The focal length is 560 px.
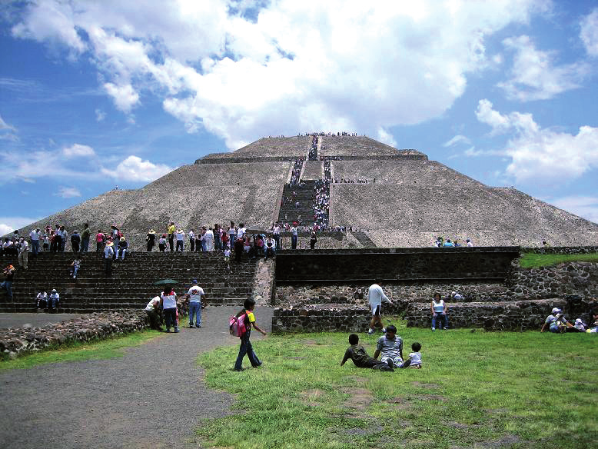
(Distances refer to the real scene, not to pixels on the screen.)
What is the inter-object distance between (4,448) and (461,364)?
20.7 ft

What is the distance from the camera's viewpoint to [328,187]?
154ft

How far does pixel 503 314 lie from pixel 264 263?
1101 centimetres

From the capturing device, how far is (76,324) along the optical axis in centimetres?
1214

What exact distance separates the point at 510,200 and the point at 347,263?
26.1m

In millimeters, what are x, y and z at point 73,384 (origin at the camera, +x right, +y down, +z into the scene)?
(-2956, 2100, 7316)

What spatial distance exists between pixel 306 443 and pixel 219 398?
6.73 feet

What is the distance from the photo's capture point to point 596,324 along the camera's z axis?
12.7m

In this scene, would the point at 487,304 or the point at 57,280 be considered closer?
the point at 487,304

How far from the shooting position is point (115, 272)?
2248cm

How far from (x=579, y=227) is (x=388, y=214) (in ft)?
44.3

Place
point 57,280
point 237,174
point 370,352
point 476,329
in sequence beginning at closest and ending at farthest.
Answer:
point 370,352
point 476,329
point 57,280
point 237,174

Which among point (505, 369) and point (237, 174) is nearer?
point (505, 369)

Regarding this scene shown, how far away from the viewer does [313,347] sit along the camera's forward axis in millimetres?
11055

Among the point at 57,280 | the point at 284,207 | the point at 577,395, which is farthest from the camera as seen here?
the point at 284,207

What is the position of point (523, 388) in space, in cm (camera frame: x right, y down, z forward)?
(266, 194, 661)

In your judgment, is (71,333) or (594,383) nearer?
(594,383)

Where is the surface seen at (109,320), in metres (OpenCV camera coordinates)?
(-4.41, 2.25, 13.00)

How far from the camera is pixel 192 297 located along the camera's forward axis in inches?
583

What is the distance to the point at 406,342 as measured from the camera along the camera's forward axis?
11.6 metres

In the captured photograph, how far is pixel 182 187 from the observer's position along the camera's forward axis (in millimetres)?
48625

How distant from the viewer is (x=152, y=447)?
4770 mm

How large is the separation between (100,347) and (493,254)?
1690 centimetres
